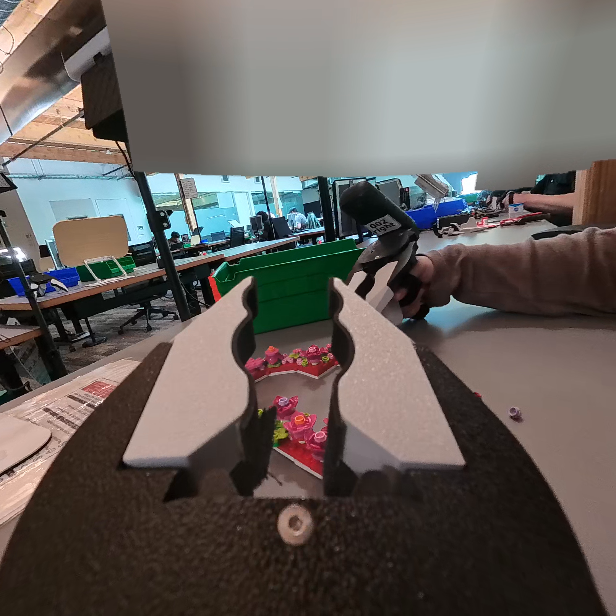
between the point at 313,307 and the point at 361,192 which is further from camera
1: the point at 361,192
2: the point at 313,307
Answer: 2: the point at 313,307
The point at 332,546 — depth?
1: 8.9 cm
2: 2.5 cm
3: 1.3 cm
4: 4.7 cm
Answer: 4: 4.7 cm
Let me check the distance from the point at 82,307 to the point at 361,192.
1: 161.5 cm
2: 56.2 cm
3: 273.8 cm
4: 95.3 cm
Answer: 1: 161.5 cm
